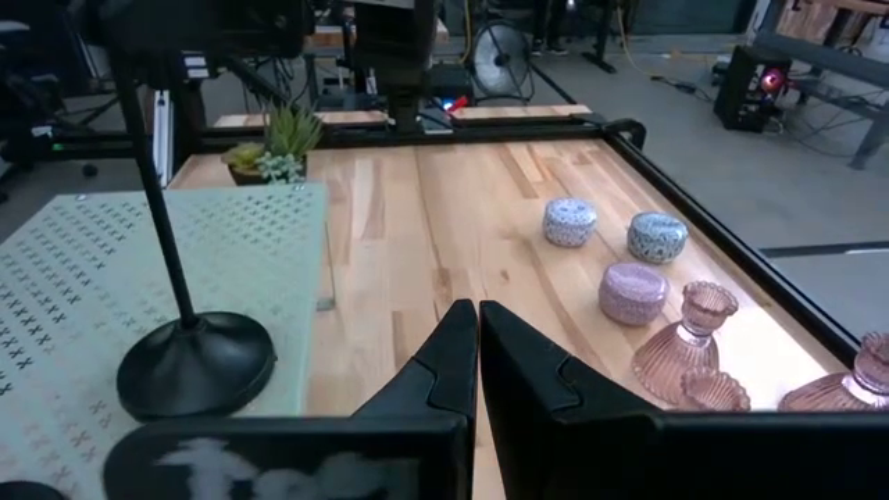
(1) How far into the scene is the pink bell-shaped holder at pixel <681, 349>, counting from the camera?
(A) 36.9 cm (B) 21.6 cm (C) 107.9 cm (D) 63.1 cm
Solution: (A)
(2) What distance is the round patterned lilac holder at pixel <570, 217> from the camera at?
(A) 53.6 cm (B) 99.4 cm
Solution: (A)
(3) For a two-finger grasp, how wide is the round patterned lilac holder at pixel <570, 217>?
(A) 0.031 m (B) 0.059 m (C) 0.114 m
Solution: (B)
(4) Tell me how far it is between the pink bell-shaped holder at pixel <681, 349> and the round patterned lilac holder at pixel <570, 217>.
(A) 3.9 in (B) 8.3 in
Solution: (B)
